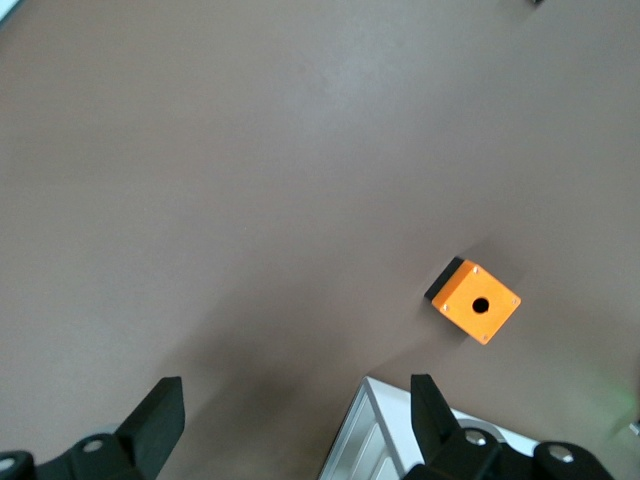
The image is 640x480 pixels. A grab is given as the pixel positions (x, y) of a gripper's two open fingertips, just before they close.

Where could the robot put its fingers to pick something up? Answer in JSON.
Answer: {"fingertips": [[451, 326], [495, 274]]}

